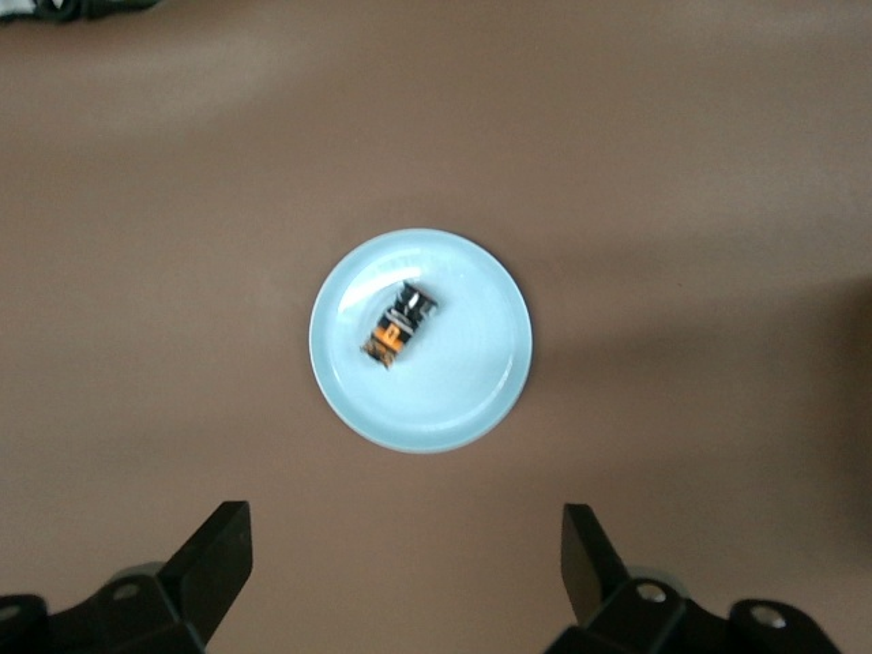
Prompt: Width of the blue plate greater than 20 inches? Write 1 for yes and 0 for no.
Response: 0

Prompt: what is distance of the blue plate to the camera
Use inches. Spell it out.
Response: Eighteen inches.

